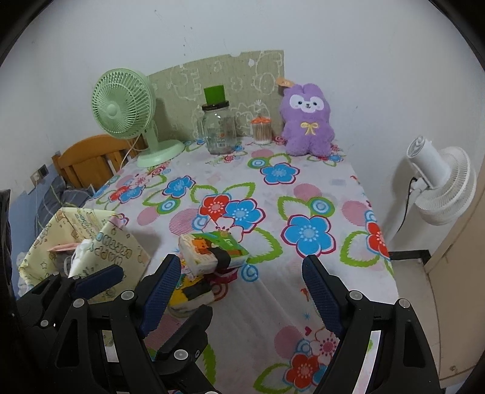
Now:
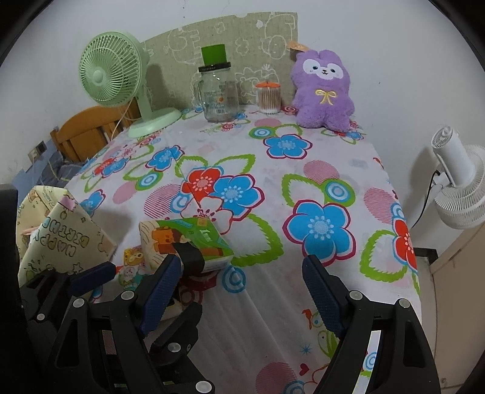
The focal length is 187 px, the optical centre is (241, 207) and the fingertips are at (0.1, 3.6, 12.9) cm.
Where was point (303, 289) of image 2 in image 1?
[300, 276]
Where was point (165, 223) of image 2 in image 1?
[198, 235]
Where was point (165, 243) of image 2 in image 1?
[202, 247]
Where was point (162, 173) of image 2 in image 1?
[180, 200]
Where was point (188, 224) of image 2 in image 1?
[214, 235]
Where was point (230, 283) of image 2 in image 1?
[247, 275]
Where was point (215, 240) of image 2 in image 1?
[235, 245]
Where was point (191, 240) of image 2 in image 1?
[219, 246]
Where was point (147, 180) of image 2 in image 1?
[166, 205]
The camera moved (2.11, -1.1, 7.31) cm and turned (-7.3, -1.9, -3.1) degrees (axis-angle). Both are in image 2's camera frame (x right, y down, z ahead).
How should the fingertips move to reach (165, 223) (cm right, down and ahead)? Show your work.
Match in image 1: (198, 235)
Lens distortion: too large to triangulate
Depth ≈ 15.3 cm
Right of the camera ≈ -6.6 cm
Down from the camera ≈ 1.4 cm
From the fingertips = (right, down, depth) - fingertips = (-6.6, 1.4, 15.3) - (0.1, 3.6, 12.9) = (-6.7, -2.2, 2.4) cm
Between the fingers? no
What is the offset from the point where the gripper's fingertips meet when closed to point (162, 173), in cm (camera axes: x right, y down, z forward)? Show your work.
Match in image 1: (180, 200)
Lens distortion: too large to triangulate
Depth ≈ 28.4 cm
Right of the camera ≈ -12.8 cm
Down from the camera ≈ -5.6 cm
From the fingertips = (right, down, depth) - fingertips = (-12.8, -5.6, 28.4) - (0.1, 3.6, 12.9) = (-12.9, -9.2, 15.5) cm
Between the fingers? no
